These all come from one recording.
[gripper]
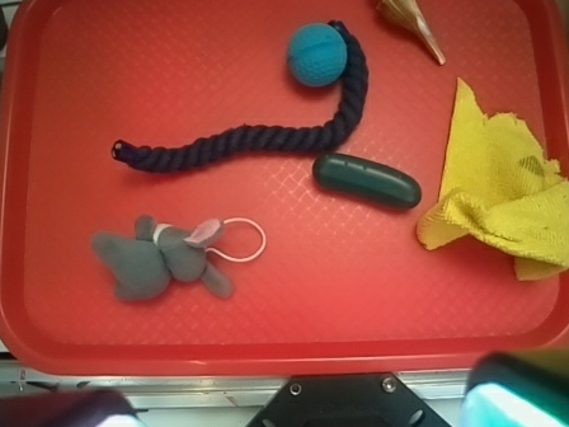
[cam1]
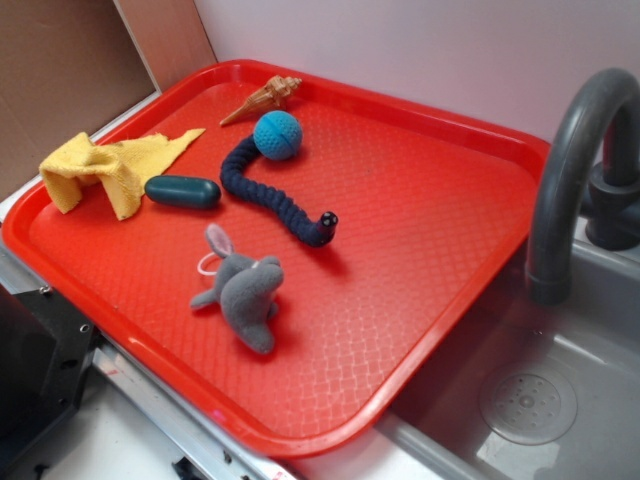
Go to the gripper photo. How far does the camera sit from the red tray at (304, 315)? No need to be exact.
279 mm
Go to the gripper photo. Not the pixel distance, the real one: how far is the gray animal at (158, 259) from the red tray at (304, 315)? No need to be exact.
101 mm
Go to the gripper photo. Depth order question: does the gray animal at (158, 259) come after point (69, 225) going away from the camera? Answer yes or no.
No
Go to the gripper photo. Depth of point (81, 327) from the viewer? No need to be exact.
282 mm
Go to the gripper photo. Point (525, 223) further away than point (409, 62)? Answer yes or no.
No
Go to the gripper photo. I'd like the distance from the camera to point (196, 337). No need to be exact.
279 mm
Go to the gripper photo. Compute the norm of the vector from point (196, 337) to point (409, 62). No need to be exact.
246 mm
